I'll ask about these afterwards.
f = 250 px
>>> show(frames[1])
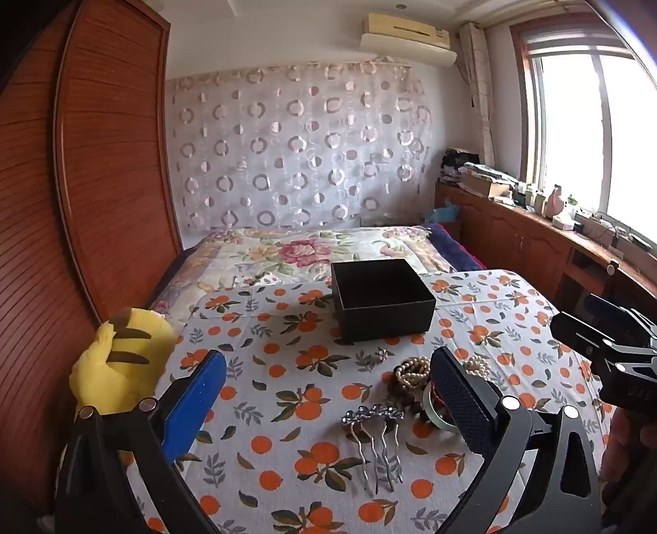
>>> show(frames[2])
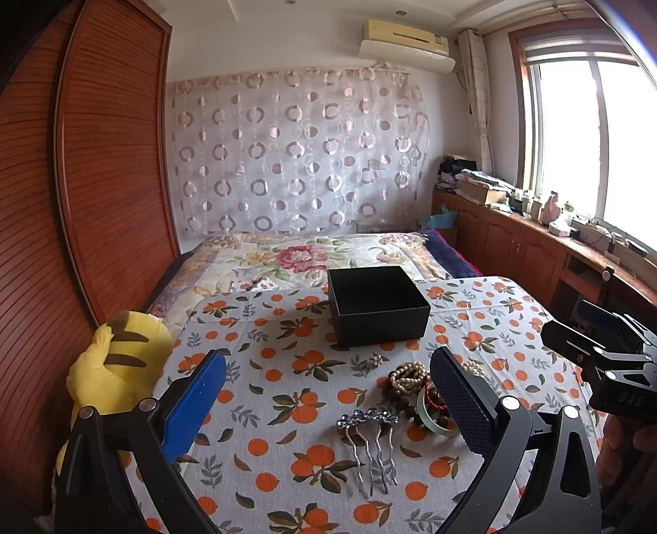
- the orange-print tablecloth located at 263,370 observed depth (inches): 11.8
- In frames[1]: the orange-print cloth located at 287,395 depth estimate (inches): 10.3
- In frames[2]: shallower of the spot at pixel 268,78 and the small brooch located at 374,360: small brooch located at 374,360
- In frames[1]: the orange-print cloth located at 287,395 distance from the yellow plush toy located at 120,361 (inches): 15.6
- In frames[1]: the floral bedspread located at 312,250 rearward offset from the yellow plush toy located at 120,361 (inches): 35.4
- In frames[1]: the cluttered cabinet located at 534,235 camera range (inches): 44.0
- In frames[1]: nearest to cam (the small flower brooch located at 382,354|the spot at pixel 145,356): small flower brooch located at 382,354
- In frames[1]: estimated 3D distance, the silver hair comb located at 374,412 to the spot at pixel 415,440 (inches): 2.1
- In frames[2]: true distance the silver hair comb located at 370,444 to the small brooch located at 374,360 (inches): 4.6
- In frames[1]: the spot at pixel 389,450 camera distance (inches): 7.8
